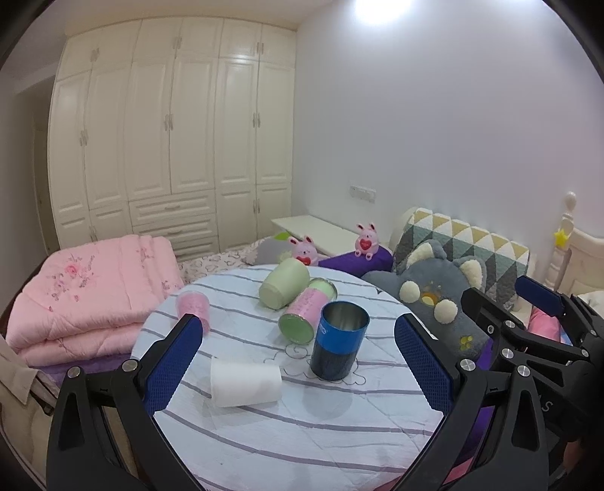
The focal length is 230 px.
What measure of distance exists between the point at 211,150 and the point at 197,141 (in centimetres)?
15.4

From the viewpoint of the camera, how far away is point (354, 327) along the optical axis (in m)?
0.310

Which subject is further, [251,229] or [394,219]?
[251,229]

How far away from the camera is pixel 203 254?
2039 millimetres

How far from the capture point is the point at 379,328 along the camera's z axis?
412 mm

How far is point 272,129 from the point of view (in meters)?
1.998

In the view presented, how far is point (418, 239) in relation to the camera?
1008mm

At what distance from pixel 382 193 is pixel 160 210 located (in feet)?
5.683

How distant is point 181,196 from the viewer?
5.830 ft

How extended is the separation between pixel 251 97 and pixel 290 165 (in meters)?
0.789

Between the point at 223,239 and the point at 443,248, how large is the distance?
1.810m

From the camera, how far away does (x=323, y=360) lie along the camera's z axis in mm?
293

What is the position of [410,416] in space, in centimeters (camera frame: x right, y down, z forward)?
(15.3, 22.4, 22.5)

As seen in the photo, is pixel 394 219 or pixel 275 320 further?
pixel 394 219

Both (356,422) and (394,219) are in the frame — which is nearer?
(356,422)

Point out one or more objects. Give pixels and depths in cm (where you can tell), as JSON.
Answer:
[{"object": "grey plush toy", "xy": [441, 291], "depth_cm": 76.1}, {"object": "pink-and-green cup", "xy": [305, 311], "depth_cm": 37.0}, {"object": "green cup", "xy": [283, 283], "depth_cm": 46.2}, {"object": "pink cup", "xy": [193, 306], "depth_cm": 37.5}, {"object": "round striped table", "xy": [295, 426], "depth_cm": 22.8}, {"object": "folded pink quilt", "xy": [87, 291]}]

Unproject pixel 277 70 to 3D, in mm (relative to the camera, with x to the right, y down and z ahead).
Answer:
(-191, -1747, 1777)

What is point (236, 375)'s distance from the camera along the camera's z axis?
24.1 cm
